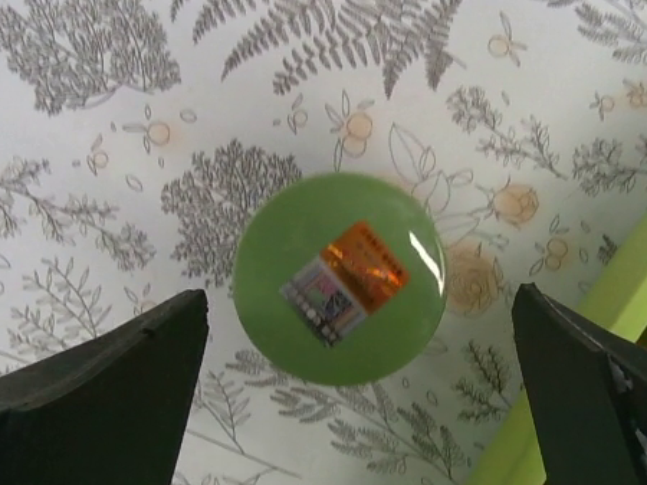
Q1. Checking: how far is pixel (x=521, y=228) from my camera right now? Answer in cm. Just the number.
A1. 23

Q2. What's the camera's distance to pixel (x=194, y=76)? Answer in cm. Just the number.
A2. 23

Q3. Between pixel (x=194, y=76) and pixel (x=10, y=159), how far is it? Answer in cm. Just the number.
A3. 8

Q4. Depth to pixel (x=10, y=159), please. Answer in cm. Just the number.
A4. 23

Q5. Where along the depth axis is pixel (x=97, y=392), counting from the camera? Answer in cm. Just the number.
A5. 9

